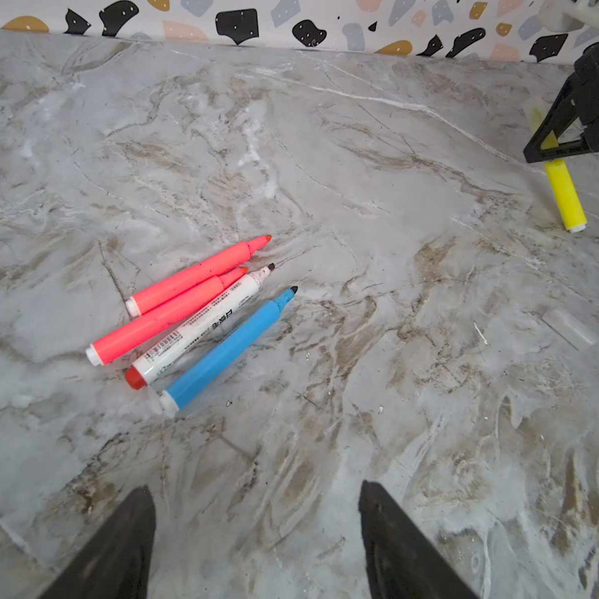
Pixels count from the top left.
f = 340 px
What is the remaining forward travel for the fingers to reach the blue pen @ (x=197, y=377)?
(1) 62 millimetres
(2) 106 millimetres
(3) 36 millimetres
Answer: (2)
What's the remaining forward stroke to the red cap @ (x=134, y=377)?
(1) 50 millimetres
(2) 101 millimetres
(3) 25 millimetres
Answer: (2)
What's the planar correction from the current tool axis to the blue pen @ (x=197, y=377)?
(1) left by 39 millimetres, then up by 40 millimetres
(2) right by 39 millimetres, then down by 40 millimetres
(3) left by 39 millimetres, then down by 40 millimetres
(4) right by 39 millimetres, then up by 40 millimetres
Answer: (3)
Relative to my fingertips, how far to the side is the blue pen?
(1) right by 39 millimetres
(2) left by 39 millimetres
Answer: (2)
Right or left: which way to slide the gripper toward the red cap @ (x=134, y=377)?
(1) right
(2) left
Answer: (2)
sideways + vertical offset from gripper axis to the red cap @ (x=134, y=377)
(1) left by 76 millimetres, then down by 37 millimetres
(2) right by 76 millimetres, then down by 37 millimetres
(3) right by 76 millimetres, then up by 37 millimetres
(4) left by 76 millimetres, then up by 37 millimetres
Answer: (1)
